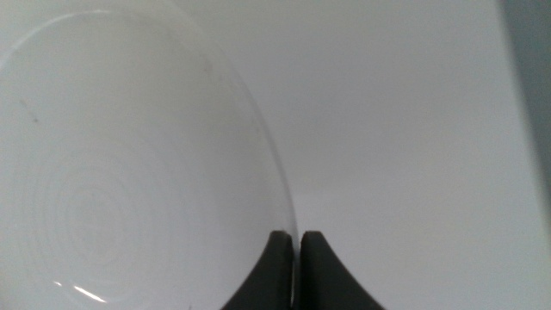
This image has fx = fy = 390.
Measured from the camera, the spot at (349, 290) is 8.2 centimetres away.
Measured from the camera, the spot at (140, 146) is 14.6 centimetres away.
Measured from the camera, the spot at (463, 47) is 21.7 centimetres away.
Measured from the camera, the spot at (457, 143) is 21.6 centimetres away.
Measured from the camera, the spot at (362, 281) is 22.3 centimetres away.
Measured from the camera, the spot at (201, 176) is 14.2 centimetres away.
